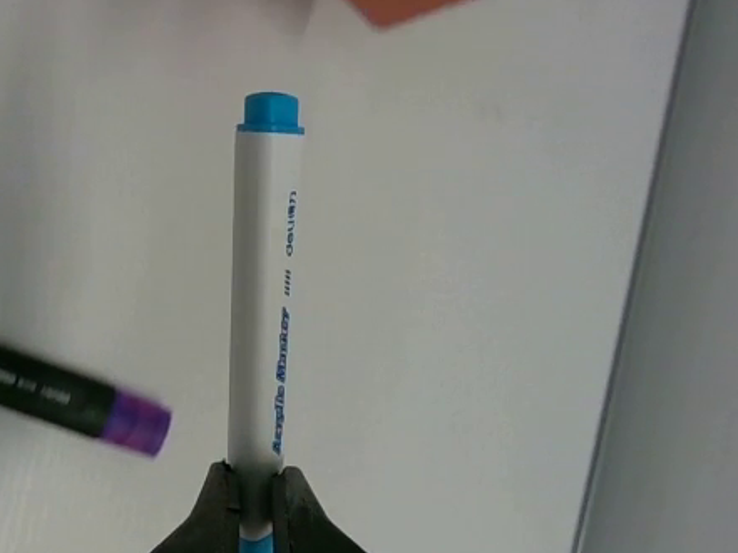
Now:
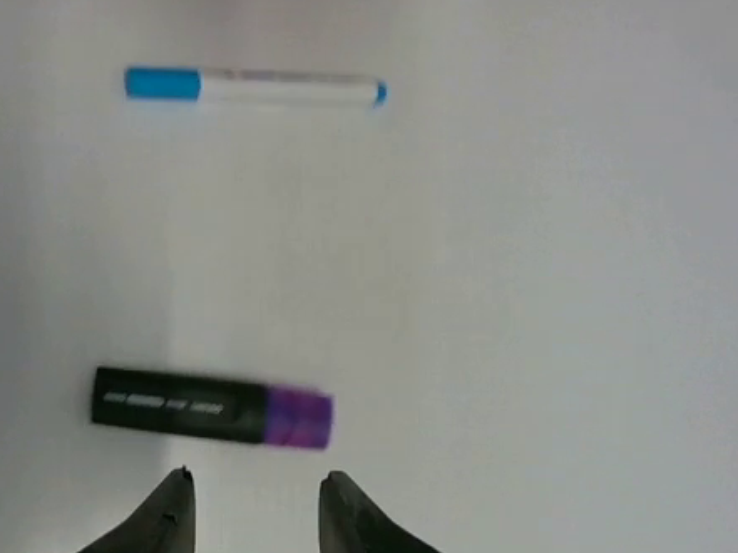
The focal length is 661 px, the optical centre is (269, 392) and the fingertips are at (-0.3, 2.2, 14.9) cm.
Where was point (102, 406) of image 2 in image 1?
out of view
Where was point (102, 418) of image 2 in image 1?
out of view
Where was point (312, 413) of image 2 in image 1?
[150, 421]
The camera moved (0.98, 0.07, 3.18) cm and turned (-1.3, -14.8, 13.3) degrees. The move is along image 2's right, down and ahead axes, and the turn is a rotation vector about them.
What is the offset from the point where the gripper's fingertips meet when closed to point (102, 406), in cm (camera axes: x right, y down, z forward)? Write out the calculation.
Match in image 1: out of view, so can't triangulate
Depth by eye ≈ 26.5 cm
Right of the camera = (x - centre x) * depth / focal length = (102 - 269) * 26.5 / 661 = -6.7 cm
Down from the camera = (y - centre y) * depth / focal length = (406 - 392) * 26.5 / 661 = 0.6 cm
Offset = (right, down, depth) - fingertips = (-6.7, 0.6, 26.5) - (-0.3, 2.2, 14.9) = (-6.4, -1.6, 11.6) cm
Would closing now pinch that exact spot? no
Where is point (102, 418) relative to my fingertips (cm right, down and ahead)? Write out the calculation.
Match in image 1: out of view, so can't triangulate
Depth by eye ≈ 26.6 cm
Right of the camera = (x - centre x) * depth / focal length = (102 - 269) * 26.6 / 661 = -6.7 cm
Down from the camera = (y - centre y) * depth / focal length = (418 - 392) * 26.6 / 661 = 1.0 cm
Offset = (right, down, depth) - fingertips = (-6.7, 1.0, 26.6) - (-0.3, 2.2, 14.9) = (-6.4, -1.2, 11.7) cm
Would closing now pinch that exact spot? no
